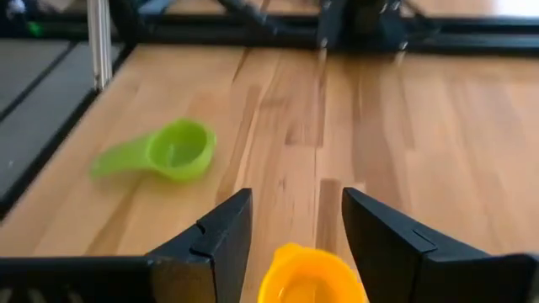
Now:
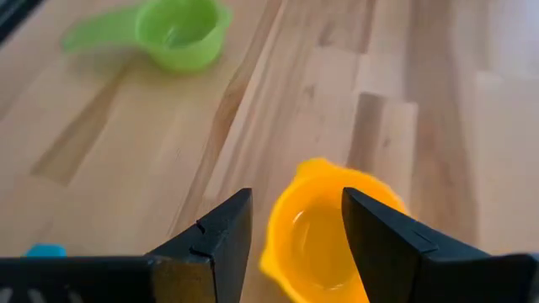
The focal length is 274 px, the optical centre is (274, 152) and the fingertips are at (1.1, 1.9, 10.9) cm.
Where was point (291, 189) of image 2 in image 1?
[274, 268]
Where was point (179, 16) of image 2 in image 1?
[178, 140]
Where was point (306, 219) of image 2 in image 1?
[288, 292]
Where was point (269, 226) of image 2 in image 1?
[260, 297]
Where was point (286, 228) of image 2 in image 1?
[271, 302]
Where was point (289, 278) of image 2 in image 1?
out of view
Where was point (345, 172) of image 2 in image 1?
[314, 251]
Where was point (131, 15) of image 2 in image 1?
[142, 144]
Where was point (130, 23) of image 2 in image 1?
[141, 150]
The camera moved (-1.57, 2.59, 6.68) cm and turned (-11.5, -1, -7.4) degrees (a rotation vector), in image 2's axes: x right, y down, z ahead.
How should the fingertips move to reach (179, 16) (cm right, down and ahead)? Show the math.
Same point in image 1: (178, 140)
Lens distortion: small
Corrected for the turn = (178, 140) rotated by (11.5, 1, 7.4) degrees = (186, 72)
Parallax in y = 72 - 16 = 56 px
Pixels from centre = 72 - 152 = -80 px
Depth = (focal length · move down - pixels from centre · move ahead) / parallax = (274 · 2.59 - (-80) · 6.68) / 56 = (709.66 - (-534.4)) / 56 = 1244.06 / 56 = 22.2 cm
Right of the camera = (x - centre x) · depth / focal length = (179 - 274) · 22.2 / 274 = -7.7 cm
Down from the camera = (y - centre y) · depth / focal length = (16 - 152) · 22.2 / 274 = -11.0 cm
From the fingertips = (right, down, depth) - fingertips = (-7.7, -11.0, 22.2) - (1.1, 1.9, 10.9) = (-8.8, -12.9, 11.3) cm
Between the fingers? no
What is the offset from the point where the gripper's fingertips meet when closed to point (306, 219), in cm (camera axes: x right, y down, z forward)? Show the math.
Same point in image 1: (288, 292)
Lens distortion: small
Corrected for the turn = (288, 292) rotated by (11.5, 1, 7.4) degrees = (278, 229)
Parallax in x = 278 - 306 = -28 px
Pixels from centre = 278 - 274 = 4 px
Depth = (focal length · move right - pixels from centre · move ahead) / parallax = (274 · (-1.57) - 4 · 6.68) / (-28) = (-430.18 - 26.72) / (-28) = -456.9 / (-28) = 16.3 cm
Right of the camera = (x - centre x) · depth / focal length = (306 - 274) · 16.3 / 274 = 1.9 cm
Down from the camera = (y - centre y) · depth / focal length = (219 - 152) · 16.3 / 274 = 4.0 cm
From the fingertips = (right, down, depth) - fingertips = (1.9, 4.0, 16.3) - (1.1, 1.9, 10.9) = (0.8, 2.1, 5.4) cm
Between the fingers? no
